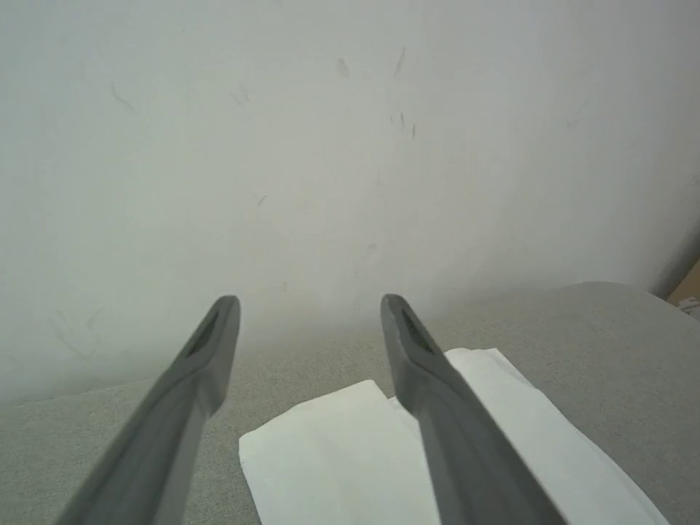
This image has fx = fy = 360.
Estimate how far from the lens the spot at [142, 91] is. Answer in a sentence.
In this image, the depth of the spot at [142, 91] is roughly 295 millimetres.
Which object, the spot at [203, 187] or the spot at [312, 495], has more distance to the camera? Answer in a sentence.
Comparing the spot at [312, 495] and the spot at [203, 187], the more distant object is the spot at [203, 187].
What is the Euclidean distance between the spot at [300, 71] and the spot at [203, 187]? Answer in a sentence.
The real-world distance between the spot at [300, 71] and the spot at [203, 187] is approximately 152 millimetres.
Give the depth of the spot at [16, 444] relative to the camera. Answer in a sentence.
Measured from the camera, the spot at [16, 444] is 258 millimetres away.
